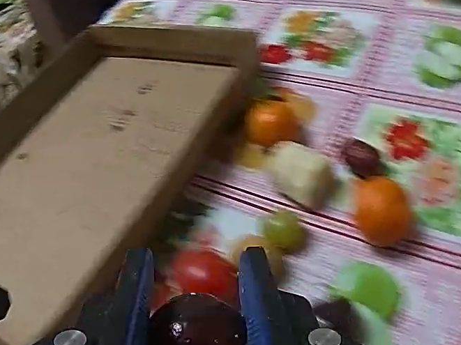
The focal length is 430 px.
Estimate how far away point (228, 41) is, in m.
0.36
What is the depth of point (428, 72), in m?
0.30
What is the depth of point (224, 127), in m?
0.32
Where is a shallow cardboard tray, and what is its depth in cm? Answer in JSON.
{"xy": [78, 169], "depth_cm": 33.2}
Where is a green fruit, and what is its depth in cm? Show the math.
Pixel: (284, 229)
Opposite edges: (268, 214), (301, 247)
Size in the image = sqrt((301 - 268)^2 + (247 - 214)^2) = 47 px
Physical size ≈ 2.6 cm
Distance = focal length * physical size / size in the image = 430 * 2.6 / 47 = 23.8 cm
